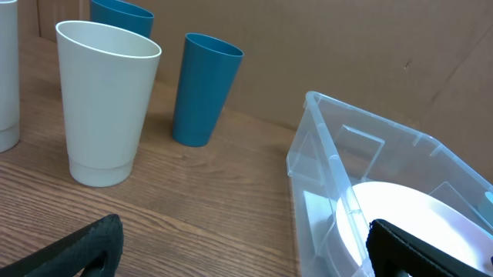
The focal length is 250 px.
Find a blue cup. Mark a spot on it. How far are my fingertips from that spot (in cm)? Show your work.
Where the fingertips would meet: pixel (245, 227), depth ≈ 9.5 cm
Blue cup: pixel (211, 61), depth ≈ 34.0 cm
Ahead = object depth - fingertip depth = 34.0 - 9.5 = 24.5 cm
Right of the fingertips ≈ -4.9 cm
Down from the fingertips ≈ -14.0 cm
Distance = sqrt(ahead^2 + right^2 + down^2) = sqrt(24.5^2 + (-4.9)^2 + (-14.0)^2) = 28.6 cm
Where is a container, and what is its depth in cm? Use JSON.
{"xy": [355, 148], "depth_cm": 46.9}
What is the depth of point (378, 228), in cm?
8.9
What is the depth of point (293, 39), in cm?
53.0
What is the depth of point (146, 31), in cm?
37.5
